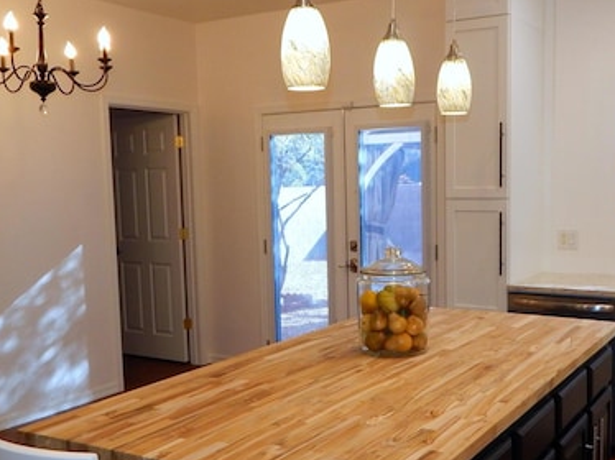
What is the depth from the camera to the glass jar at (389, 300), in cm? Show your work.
Edge pixels: (393, 246), (393, 355)
Real span across the line of sight ≈ 34.5 cm
Span in the image = 355 - 246 = 109 px
Focal length ≈ 750 px
Distance from the camera = focal length * real span / span in the image = 750 * 34.5 / 109 = 237.4 cm
